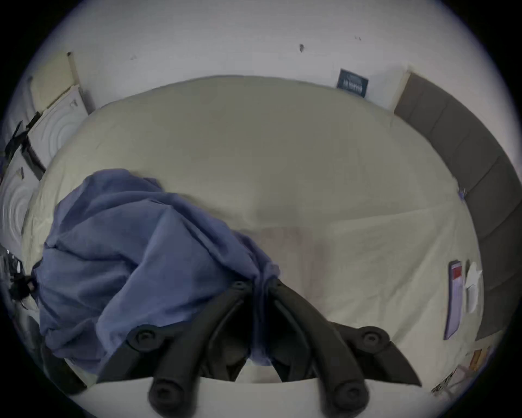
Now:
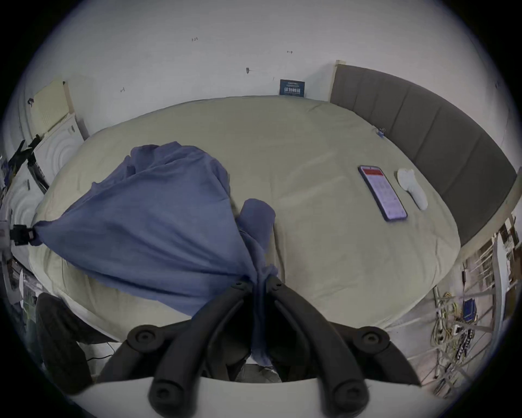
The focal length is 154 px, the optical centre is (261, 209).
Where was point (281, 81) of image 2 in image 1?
[342, 71]
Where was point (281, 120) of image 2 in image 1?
[371, 145]
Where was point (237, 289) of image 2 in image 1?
on the gripper
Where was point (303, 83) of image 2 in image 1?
[366, 81]
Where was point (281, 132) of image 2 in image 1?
[384, 182]
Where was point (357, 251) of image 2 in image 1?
out of view
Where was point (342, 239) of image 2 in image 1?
out of view
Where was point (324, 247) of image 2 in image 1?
out of view
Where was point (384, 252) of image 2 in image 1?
out of view
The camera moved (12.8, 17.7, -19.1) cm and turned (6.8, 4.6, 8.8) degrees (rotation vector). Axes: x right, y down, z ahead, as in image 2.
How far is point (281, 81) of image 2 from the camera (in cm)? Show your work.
In image 1: (342, 71)
Lens distortion: too large to triangulate
Depth by eye ≈ 81.8 cm
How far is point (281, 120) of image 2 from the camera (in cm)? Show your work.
In image 1: (371, 145)
Lens distortion: too large to triangulate
Depth by eye ≈ 49.7 cm
